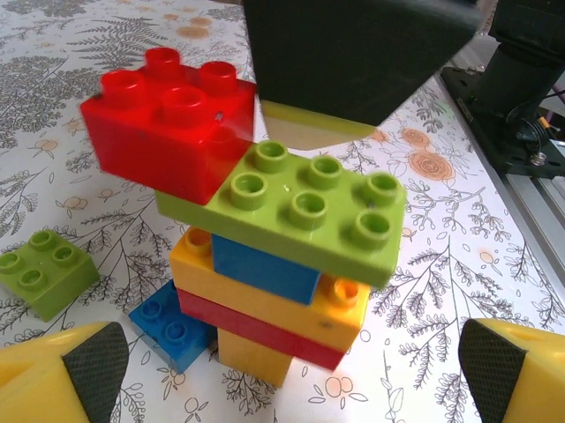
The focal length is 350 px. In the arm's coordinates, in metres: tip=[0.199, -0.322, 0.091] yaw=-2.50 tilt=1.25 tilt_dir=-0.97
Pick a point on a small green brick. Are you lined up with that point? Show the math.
Small green brick: pixel (44, 269)
Going straight down, the gripper lands at: (273, 418)
Error right in the picture: about -0.111 m
Error up in the picture: about 0.053 m
Picture right, in the arm's axes = (cos(yaw), sin(yaw)) = (cos(-2.50), sin(-2.50)) = (-0.801, -0.598)
Picture up, in the arm's axes = (-sin(yaw), cos(yaw)) = (0.598, -0.801)
Move = error right * picture right + error up * picture up = -0.111 * (-0.801, -0.598) + 0.053 * (0.598, -0.801) = (0.121, 0.024) m
Goal = tip + move = (0.199, -0.322) + (0.121, 0.024) = (0.320, -0.298) m
Distance to move = sqrt(0.121^2 + 0.024^2) = 0.123 m
Lined up (within 0.02 m)? 0.123 >= 0.02, so no
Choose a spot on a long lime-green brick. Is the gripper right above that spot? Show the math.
Long lime-green brick: pixel (309, 207)
Going straight down, the gripper lands at: (273, 418)
Error right in the picture: about 0.001 m
Error up in the picture: about 0.018 m
Picture right, in the arm's axes = (cos(yaw), sin(yaw)) = (cos(-2.50), sin(-2.50)) = (-0.801, -0.598)
Picture up, in the arm's axes = (-sin(yaw), cos(yaw)) = (0.598, -0.801)
Move = error right * picture right + error up * picture up = 0.001 * (-0.801, -0.598) + 0.018 * (0.598, -0.801) = (0.010, -0.015) m
Goal = tip + move = (0.199, -0.322) + (0.010, -0.015) = (0.209, -0.337) m
Distance to move = sqrt(0.010^2 + (-0.015)^2) = 0.018 m
Lined up (within 0.02 m)? 0.018 < 0.02, so yes
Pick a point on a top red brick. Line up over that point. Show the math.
Top red brick: pixel (169, 128)
Going straight down, the gripper lands at: (273, 418)
Error right in the picture: about -0.032 m
Error up in the picture: about 0.024 m
Picture right, in the arm's axes = (cos(yaw), sin(yaw)) = (cos(-2.50), sin(-2.50)) = (-0.801, -0.598)
Picture up, in the arm's axes = (-sin(yaw), cos(yaw)) = (0.598, -0.801)
Move = error right * picture right + error up * picture up = -0.032 * (-0.801, -0.598) + 0.024 * (0.598, -0.801) = (0.040, 0.000) m
Goal = tip + move = (0.199, -0.322) + (0.040, 0.000) = (0.239, -0.322) m
Distance to move = sqrt(0.040^2 + 0.000^2) = 0.040 m
Already lined up (within 0.02 m)? 0.040 >= 0.02, so no
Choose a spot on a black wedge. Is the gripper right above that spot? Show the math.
Black wedge: pixel (353, 53)
Going straight down, the gripper lands at: (273, 418)
Error right in the picture: about 0.009 m
Error up in the picture: about 0.043 m
Picture right, in the arm's axes = (cos(yaw), sin(yaw)) = (cos(-2.50), sin(-2.50)) = (-0.801, -0.598)
Picture up, in the arm's axes = (-sin(yaw), cos(yaw)) = (0.598, -0.801)
Move = error right * picture right + error up * picture up = 0.009 * (-0.801, -0.598) + 0.043 * (0.598, -0.801) = (0.019, -0.040) m
Goal = tip + move = (0.199, -0.322) + (0.019, -0.040) = (0.218, -0.362) m
Distance to move = sqrt(0.019^2 + (-0.040)^2) = 0.044 m
Lined up (within 0.02 m)? 0.044 >= 0.02, so no
